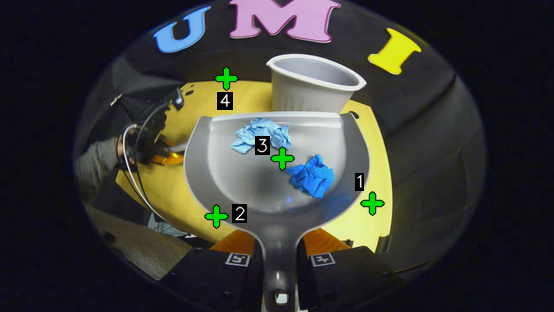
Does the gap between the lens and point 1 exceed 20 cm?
Yep
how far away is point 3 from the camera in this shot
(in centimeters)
About 17.0 cm
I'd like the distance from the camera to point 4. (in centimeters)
About 50.3 cm
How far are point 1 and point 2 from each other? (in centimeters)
About 35.2 cm
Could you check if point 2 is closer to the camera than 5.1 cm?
Nope
